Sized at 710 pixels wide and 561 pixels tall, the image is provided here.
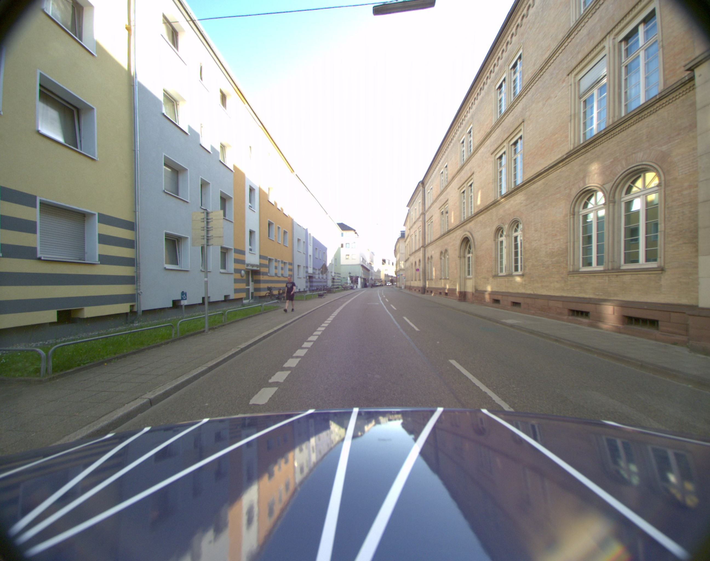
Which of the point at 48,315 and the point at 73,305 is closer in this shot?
the point at 48,315

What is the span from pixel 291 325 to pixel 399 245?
62.8 metres

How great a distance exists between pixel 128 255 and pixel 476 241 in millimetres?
17344

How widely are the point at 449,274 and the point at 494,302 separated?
8.14m

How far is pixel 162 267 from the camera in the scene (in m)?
8.84

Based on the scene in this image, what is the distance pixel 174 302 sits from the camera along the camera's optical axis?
941 centimetres

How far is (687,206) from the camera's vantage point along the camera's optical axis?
551 centimetres

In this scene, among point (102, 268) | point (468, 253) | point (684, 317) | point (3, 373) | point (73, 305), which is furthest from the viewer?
point (468, 253)

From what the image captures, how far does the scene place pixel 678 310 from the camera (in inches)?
224

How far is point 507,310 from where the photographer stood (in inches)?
494

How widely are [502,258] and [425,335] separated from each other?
30.2 feet

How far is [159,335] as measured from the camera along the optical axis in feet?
23.1

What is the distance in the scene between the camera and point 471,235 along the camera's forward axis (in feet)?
55.9

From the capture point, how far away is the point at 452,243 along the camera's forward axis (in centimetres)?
2107

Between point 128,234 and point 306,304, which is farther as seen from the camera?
point 306,304

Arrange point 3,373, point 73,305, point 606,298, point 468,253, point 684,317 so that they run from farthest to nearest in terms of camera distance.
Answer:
point 468,253 → point 606,298 → point 73,305 → point 684,317 → point 3,373

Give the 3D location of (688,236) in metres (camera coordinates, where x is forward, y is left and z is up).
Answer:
(5.48, -7.31, 1.02)

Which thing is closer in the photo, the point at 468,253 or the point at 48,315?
the point at 48,315

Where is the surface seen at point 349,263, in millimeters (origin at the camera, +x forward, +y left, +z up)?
(66375, 1819, 5316)

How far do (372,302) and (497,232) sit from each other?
31.1 ft

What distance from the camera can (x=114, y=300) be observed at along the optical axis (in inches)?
281

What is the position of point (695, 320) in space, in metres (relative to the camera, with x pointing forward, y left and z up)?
(5.01, -6.80, -0.75)

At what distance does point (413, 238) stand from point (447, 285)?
17072 mm
